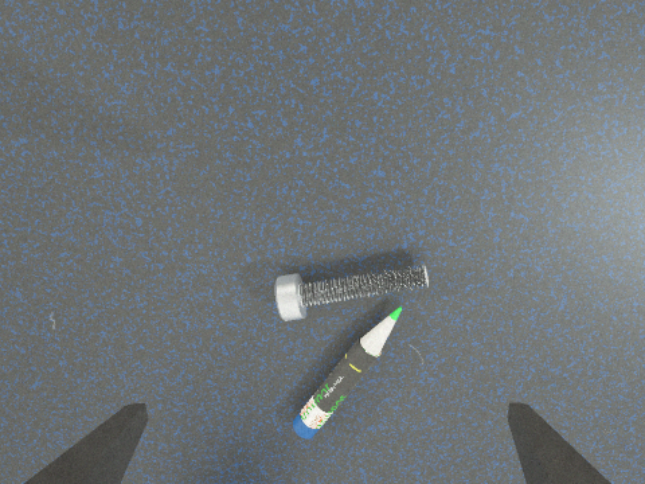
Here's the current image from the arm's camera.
Query: Along the viewing direction, how far away is the marker seen at <343, 378>?
Result: Looks like 262 millimeters.
Query: Along the viewing direction, how far away is the bolt seen at <303, 296>?
Result: Looks like 242 millimeters.
Query: Along the viewing direction, how far away is the point at <563, 296>?
Result: Looks like 249 millimeters.
Query: Along the viewing direction, how far away is the point at <63, 7>?
Result: Looks like 215 millimeters.
Query: Along the viewing direction, how far away is the point at <325, 199>?
Result: Looks like 238 millimeters.
Query: Along the viewing direction, how far away is the point at <407, 70>?
Result: Looks like 213 millimeters.
Query: Looking at this photo, what's the depth of the point at <57, 418>?
Result: It's about 304 millimeters away.
